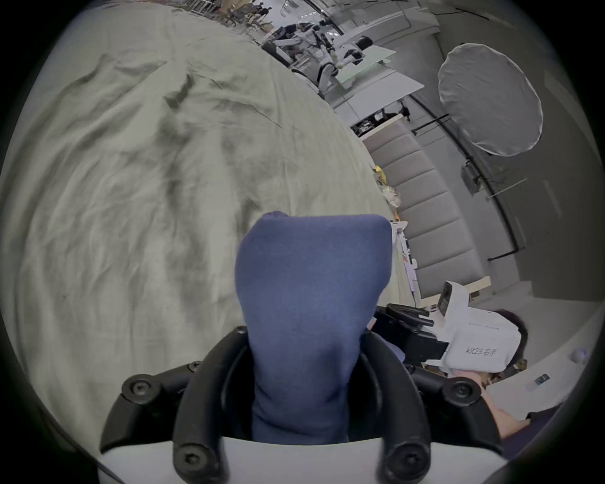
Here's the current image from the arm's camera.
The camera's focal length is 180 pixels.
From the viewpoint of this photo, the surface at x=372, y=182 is 679 millimetres away.
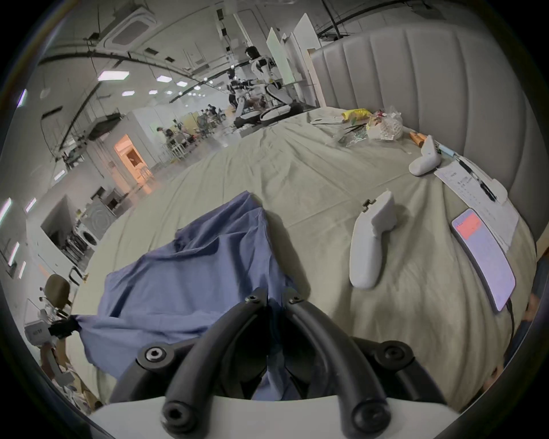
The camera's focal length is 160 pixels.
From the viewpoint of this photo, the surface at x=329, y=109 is 698 millimetres away.
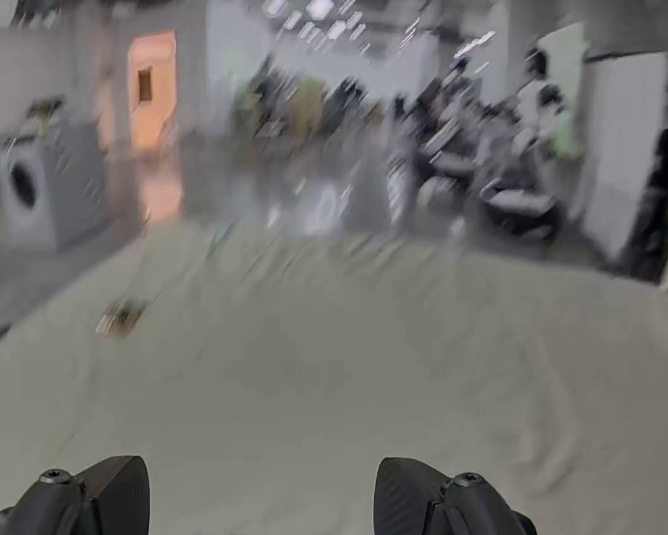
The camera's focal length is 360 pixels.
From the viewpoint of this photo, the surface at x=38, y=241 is 1907 millimetres away.
